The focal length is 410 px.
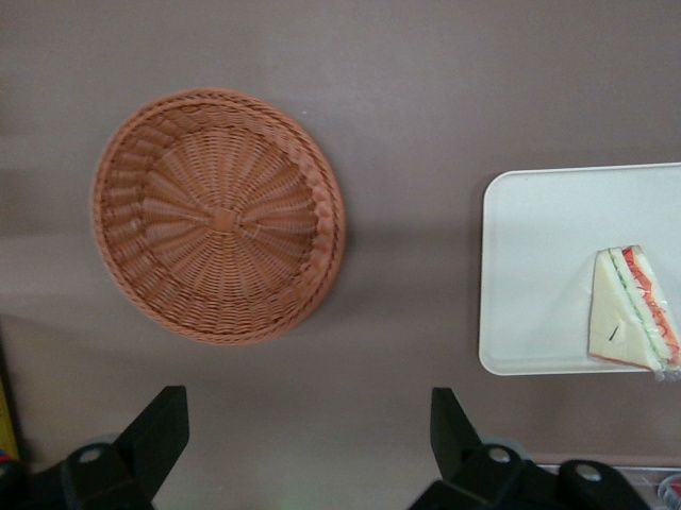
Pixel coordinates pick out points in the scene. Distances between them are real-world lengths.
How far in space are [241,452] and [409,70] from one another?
567 mm

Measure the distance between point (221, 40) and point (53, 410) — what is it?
57.3 centimetres

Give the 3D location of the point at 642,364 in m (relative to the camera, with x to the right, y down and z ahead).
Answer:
(0.321, 0.112, 0.440)

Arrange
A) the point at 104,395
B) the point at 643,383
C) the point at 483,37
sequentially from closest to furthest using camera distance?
the point at 483,37 → the point at 643,383 → the point at 104,395

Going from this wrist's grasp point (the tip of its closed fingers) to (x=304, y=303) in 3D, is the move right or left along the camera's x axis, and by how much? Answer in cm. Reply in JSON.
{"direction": "left", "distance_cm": 3.3}

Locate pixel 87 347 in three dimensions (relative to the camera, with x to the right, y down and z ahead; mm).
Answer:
(-360, 123, 578)

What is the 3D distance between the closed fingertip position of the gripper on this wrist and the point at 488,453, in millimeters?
77

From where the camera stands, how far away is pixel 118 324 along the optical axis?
566 millimetres

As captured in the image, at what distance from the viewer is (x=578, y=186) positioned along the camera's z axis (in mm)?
484

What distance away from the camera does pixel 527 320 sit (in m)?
0.531

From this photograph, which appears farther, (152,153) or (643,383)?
(643,383)

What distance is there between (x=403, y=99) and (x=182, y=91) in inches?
9.48

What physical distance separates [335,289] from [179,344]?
0.233 m

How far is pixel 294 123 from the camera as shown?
42.8 cm

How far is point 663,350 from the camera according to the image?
43.5cm

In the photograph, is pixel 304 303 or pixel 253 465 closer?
pixel 304 303

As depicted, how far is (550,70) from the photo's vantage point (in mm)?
455

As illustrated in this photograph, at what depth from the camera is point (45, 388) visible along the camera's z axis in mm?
599

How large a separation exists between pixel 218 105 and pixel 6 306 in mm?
425

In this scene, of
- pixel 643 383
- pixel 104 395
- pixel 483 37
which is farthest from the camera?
pixel 104 395

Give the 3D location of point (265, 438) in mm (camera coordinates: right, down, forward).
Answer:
(-114, 260, 601)

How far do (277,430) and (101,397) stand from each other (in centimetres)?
26.1

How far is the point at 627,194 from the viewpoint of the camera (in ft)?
1.589

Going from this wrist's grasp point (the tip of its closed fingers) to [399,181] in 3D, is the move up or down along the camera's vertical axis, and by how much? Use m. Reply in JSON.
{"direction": "up", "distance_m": 0.148}

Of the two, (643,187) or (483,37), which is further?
(643,187)

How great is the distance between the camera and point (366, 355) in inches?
21.95

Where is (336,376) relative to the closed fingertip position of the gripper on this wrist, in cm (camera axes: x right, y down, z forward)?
(0.3, 10.8, 40.5)
